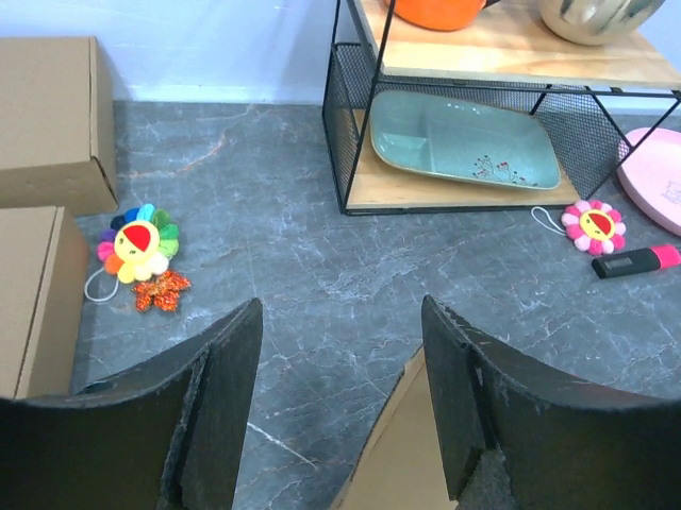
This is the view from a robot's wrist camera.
Measured from the camera, the point at (211, 223) is 0.403 meters away.
The camera sees the point at (343, 306) at a depth of 0.378 meters.
Measured from the camera, the point at (138, 111) is 0.469 meters away.
From the viewpoint of this photo, the point at (351, 171) is 0.381 meters away.
The range from the camera to the point at (362, 235) is 0.424 meters.
